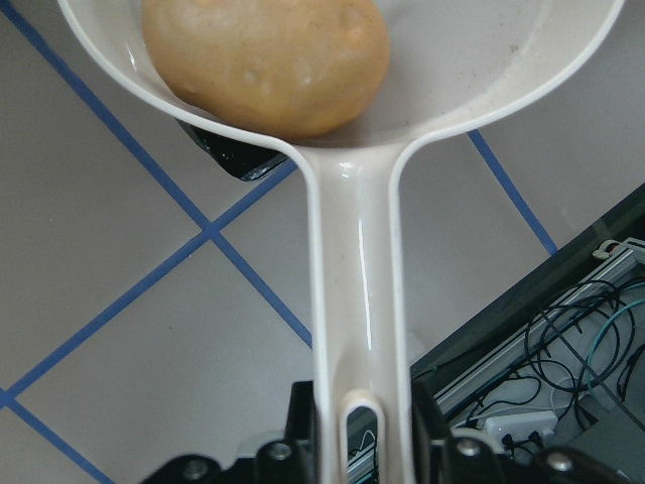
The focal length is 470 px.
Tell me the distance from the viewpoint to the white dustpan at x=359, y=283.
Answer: 15.3 centimetres
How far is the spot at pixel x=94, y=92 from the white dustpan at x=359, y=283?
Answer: 32.2 centimetres
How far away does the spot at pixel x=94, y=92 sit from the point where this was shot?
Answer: 37.2 centimetres
